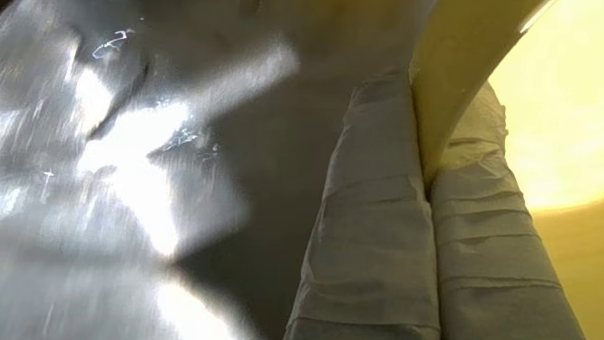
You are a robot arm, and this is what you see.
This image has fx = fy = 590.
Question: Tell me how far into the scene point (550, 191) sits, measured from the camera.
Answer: 19 cm.

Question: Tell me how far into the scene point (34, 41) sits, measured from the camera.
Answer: 17 cm.

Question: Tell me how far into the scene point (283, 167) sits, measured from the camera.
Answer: 22 cm.

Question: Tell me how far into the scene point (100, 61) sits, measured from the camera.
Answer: 18 cm.

